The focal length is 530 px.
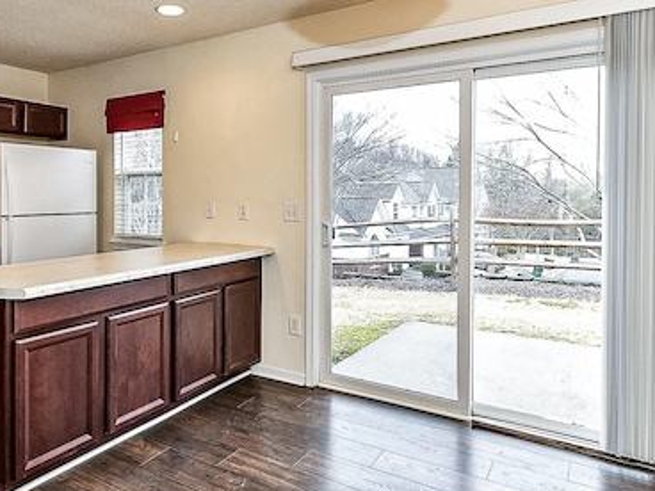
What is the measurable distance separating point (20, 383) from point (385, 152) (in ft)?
7.55

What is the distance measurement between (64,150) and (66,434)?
2.48 meters

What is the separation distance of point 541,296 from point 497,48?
1332mm

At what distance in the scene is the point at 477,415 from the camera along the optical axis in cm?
318

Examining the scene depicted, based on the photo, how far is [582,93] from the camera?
9.19ft

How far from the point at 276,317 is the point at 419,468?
4.62ft

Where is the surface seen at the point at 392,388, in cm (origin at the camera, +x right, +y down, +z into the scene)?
(37, 85, 338)

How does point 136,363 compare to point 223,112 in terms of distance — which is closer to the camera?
point 136,363

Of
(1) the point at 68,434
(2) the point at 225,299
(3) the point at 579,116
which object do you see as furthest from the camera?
(2) the point at 225,299

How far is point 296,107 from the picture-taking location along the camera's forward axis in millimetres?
3436

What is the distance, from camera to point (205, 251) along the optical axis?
332 cm

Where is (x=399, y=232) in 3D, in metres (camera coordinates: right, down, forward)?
(0.42, -0.09, 3.30)

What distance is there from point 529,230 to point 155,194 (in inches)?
109

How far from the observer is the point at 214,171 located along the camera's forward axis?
12.4ft

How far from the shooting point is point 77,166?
412 centimetres

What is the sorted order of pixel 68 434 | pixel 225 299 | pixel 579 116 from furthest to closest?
pixel 225 299 > pixel 579 116 > pixel 68 434

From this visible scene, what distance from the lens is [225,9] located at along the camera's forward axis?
314cm

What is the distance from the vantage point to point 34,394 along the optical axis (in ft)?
7.13

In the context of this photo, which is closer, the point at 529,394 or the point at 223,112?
the point at 529,394

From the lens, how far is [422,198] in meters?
3.21

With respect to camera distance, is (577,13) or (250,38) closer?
(577,13)

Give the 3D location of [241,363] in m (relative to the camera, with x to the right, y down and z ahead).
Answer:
(-0.58, 0.76, 3.53)

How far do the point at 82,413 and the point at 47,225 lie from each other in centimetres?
206
